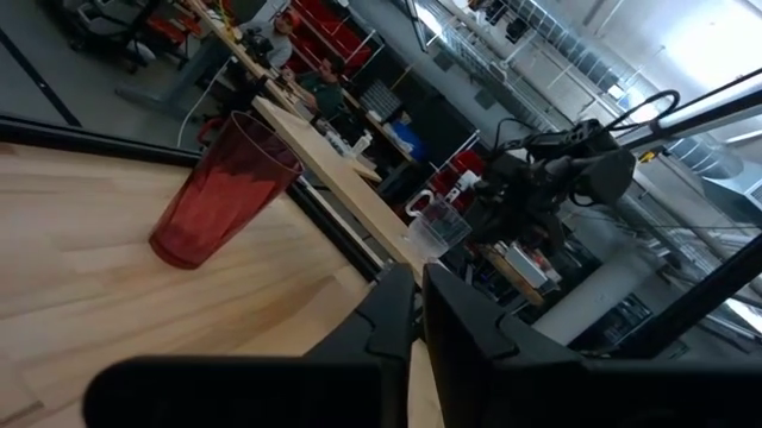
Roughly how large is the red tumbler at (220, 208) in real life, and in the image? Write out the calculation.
Real size ≈ 17.2 cm
Edge pixels: (180, 266), (273, 133)
Size in the image = √((273 − 180)² + (266 − 133)²) = 162 px
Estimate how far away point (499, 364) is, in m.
0.06
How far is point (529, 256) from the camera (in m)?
2.58
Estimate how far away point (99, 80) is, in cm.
266.5
